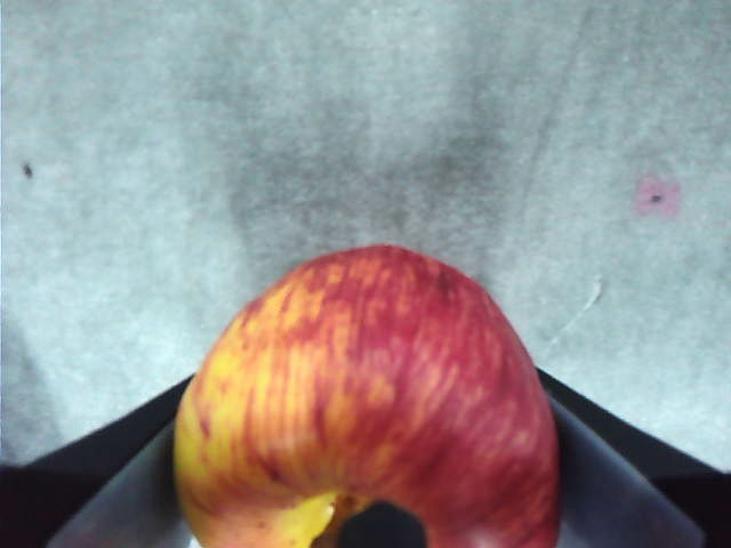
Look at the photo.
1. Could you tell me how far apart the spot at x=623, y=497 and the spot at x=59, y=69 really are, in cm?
Roughly 15.4 cm in a straight line.
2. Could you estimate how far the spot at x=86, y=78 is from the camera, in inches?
Roughly 5.1 in.
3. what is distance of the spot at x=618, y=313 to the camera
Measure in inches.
The spot at x=618, y=313 sits about 5.3 in away.
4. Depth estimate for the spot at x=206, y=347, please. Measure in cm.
Roughly 15.0 cm from the viewpoint.
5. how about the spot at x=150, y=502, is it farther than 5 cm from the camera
Yes
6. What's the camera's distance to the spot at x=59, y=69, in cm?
Somewhere near 12.9 cm.
